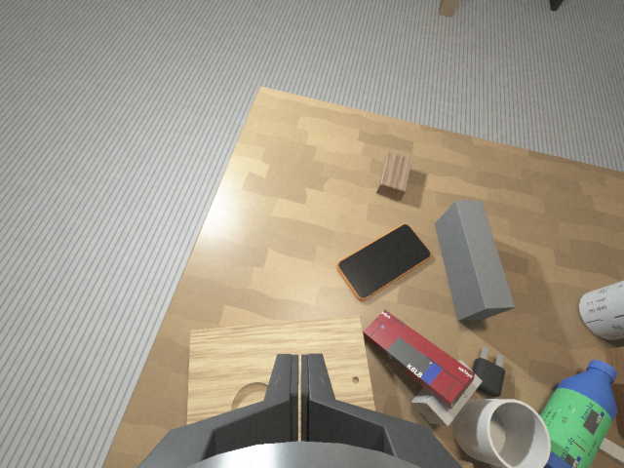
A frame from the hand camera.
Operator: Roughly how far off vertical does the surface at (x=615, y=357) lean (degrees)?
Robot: 0
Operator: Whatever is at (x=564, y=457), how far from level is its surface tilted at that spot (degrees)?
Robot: 17
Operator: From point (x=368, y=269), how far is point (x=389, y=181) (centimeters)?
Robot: 15
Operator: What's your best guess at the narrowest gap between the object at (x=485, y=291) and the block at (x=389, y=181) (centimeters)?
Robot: 7
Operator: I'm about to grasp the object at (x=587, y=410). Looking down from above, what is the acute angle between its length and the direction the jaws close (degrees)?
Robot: 43
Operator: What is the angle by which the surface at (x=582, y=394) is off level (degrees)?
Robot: 41
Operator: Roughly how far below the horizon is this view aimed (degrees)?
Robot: 64
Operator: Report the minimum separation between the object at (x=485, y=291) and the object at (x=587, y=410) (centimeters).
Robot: 11
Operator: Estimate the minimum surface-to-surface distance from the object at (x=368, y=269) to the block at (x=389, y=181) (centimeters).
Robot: 5
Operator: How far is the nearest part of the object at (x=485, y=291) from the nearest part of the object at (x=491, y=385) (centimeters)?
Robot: 4
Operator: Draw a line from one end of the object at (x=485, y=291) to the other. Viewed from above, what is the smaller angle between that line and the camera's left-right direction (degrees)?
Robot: 87
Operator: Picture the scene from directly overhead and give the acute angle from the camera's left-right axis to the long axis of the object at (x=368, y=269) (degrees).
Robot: 33
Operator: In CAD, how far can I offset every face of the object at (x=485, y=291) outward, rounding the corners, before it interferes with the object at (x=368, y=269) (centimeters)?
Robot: 2
